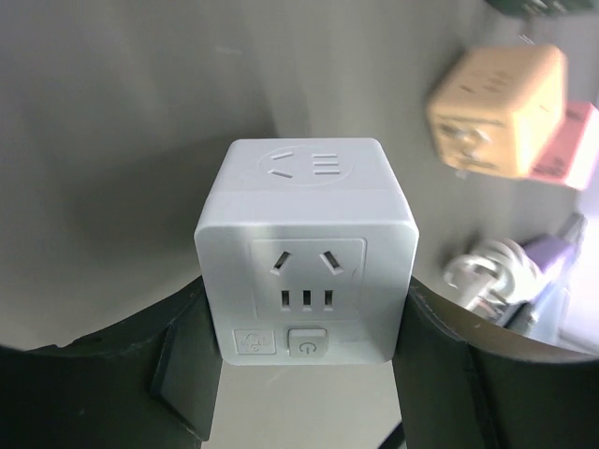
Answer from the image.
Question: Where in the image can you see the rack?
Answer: I can't tell, because I don't see any rack.

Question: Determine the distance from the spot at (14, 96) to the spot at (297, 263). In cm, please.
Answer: Best guess: 9.2 centimetres.

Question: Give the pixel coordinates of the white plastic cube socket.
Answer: (307, 234)

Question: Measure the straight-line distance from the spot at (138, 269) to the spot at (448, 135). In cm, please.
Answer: approx 19.0 centimetres

